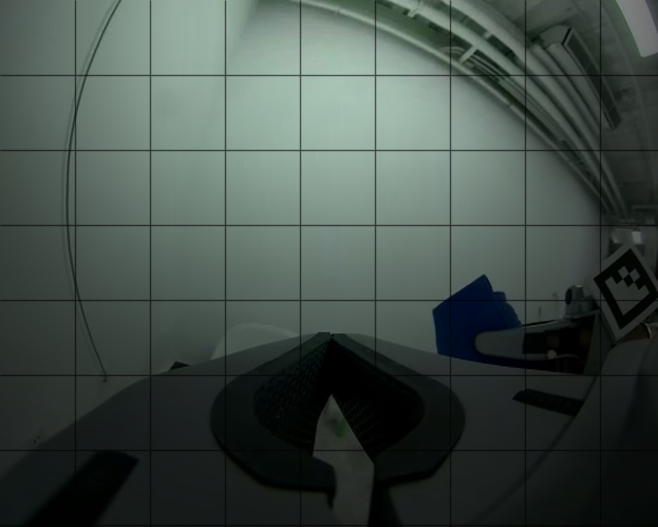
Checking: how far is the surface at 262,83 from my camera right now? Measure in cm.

87.1 centimeters

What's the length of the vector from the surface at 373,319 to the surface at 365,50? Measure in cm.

178.8 centimeters

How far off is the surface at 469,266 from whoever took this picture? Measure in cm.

141.7 centimeters

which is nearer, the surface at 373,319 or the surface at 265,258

the surface at 265,258

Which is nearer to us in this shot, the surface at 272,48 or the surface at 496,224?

the surface at 272,48

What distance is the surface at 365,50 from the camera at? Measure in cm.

91.3 centimeters

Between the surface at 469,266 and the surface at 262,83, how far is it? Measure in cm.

187.8 centimeters

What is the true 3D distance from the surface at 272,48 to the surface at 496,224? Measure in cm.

207.0 centimeters

